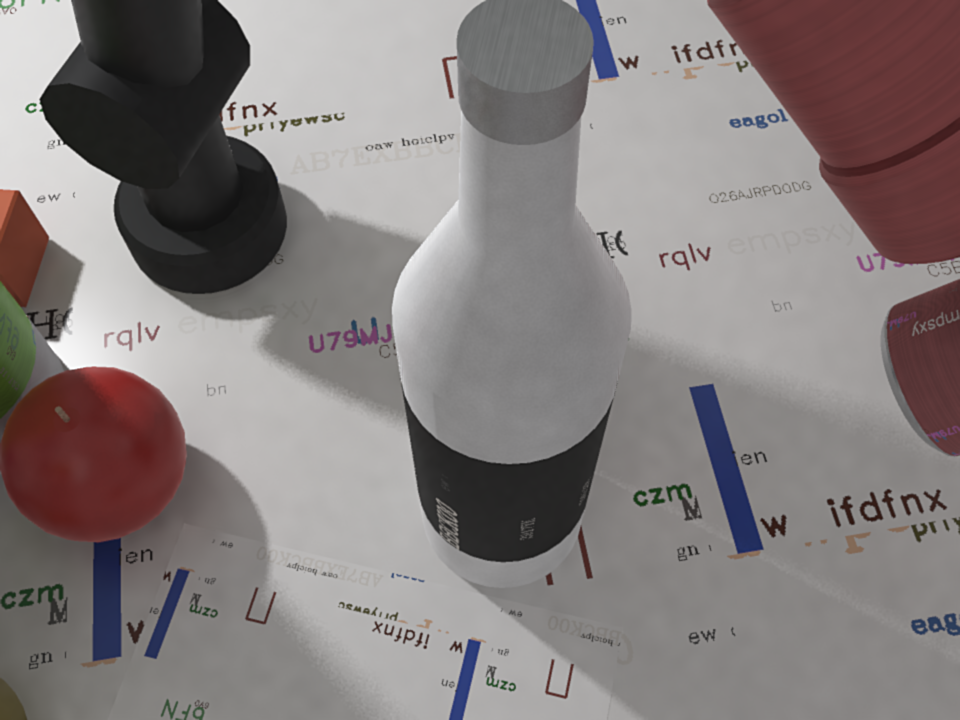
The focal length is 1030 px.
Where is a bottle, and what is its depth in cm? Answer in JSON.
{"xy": [511, 309], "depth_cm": 28.5}
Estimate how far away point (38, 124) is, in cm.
60.3
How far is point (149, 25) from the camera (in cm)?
39.9
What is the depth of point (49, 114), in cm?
45.0
